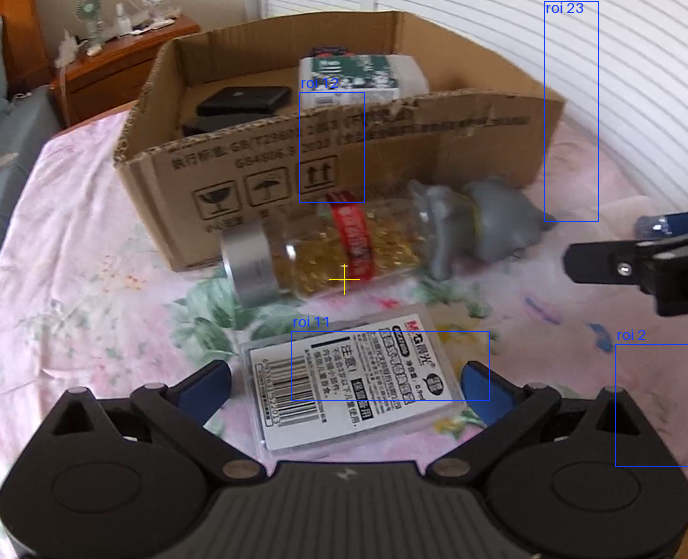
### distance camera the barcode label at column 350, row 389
Around 15.0 cm.

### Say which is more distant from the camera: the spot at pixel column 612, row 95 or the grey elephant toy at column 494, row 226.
Farther: the spot at pixel column 612, row 95

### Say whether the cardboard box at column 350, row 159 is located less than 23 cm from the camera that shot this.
yes

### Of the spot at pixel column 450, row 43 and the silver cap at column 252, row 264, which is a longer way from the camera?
It would be the spot at pixel column 450, row 43.

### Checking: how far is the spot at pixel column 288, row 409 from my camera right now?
Its depth is about 14.4 cm.

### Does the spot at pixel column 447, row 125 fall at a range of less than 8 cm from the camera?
no

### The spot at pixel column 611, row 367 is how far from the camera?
Close to 15.2 cm.

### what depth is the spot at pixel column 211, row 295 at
Approximately 17.6 cm.

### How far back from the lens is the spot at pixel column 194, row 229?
Close to 16.2 cm.

